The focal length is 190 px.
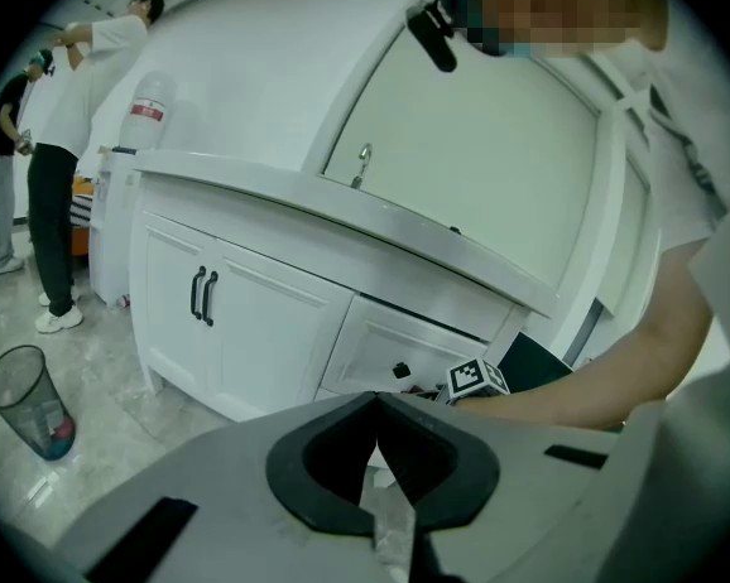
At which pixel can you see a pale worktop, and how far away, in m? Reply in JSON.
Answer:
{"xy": [344, 213], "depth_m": 0.253}

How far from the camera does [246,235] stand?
0.30m

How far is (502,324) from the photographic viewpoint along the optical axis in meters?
0.32

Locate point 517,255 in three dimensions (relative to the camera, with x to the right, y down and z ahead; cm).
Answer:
(81.6, -20.3, 85.7)

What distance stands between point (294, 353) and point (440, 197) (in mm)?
893

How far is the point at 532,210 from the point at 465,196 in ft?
1.36

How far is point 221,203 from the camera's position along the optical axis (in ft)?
0.95

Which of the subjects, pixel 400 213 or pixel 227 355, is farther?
pixel 227 355

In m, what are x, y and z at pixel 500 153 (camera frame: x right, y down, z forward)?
(0.691, -0.726, 0.737)

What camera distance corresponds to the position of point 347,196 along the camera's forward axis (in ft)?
0.81

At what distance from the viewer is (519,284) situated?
26.1 cm

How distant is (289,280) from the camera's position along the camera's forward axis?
1.047 feet

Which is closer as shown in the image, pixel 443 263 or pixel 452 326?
pixel 443 263

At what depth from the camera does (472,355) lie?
337mm

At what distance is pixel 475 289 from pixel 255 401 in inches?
21.68

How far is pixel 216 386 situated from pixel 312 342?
1.099 ft

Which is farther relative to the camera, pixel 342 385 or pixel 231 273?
pixel 342 385

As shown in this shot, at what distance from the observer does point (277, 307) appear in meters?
0.33
